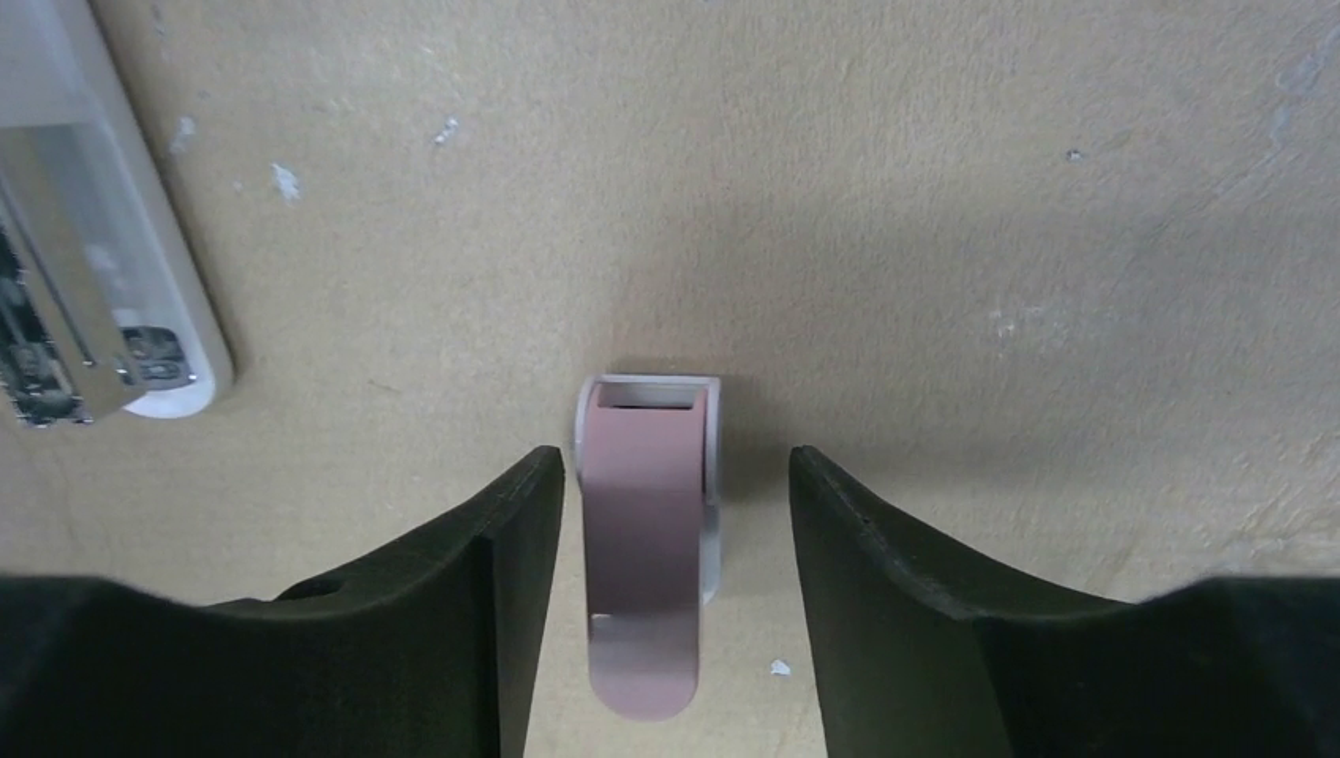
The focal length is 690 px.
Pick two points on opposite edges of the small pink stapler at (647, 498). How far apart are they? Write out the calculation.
Real size ≈ 7.1 cm
Opposite edges: (647, 375), (647, 719)
Apparent size = 719 − 375 = 344 px
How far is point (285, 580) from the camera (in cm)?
18.7
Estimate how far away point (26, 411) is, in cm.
13.0
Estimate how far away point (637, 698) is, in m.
0.140
